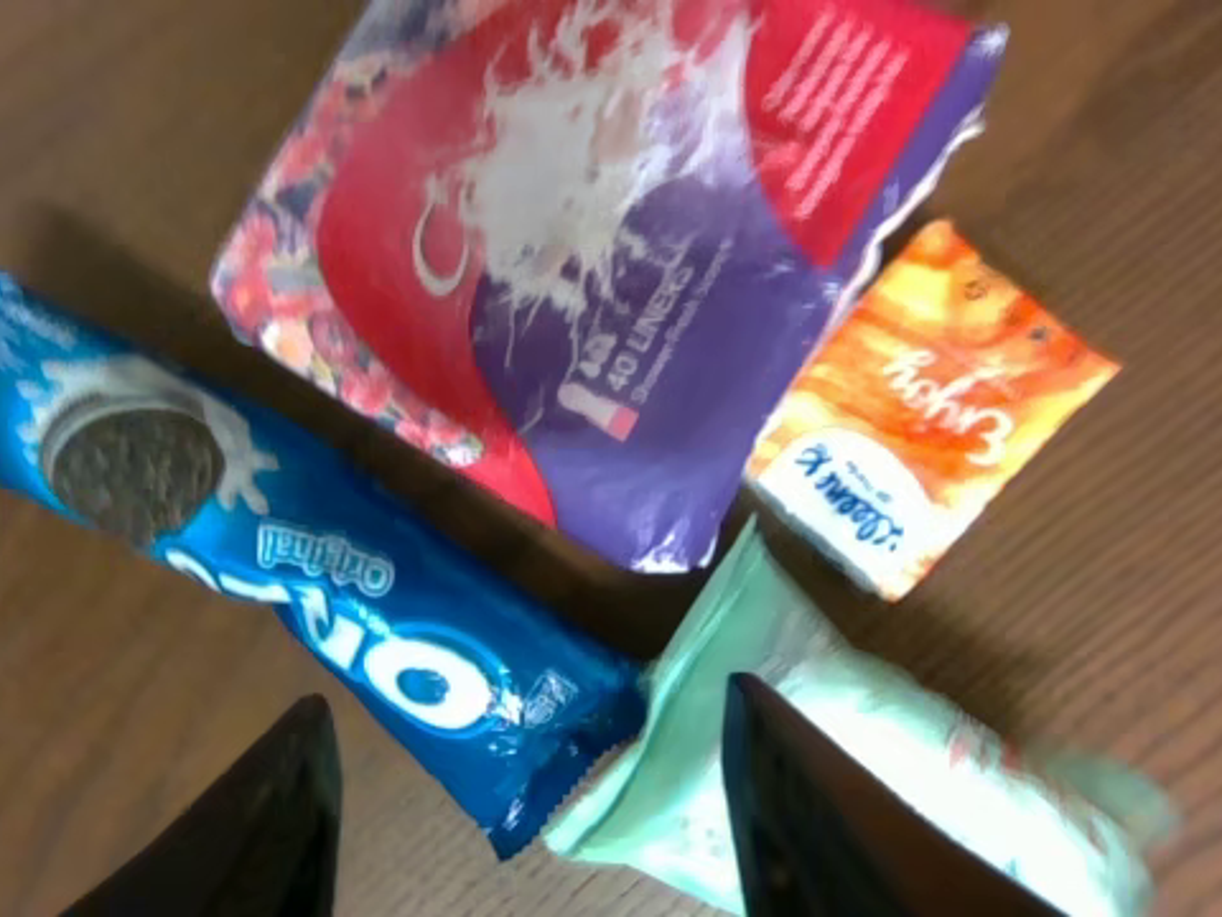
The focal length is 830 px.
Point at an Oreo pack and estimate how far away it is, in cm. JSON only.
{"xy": [288, 574], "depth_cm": 18.6}
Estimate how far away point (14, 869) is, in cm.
22.9
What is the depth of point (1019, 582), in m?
0.210
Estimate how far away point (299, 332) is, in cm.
18.0
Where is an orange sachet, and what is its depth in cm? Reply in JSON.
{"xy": [925, 408], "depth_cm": 18.6}
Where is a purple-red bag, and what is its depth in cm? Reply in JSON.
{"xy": [594, 253], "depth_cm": 16.6}
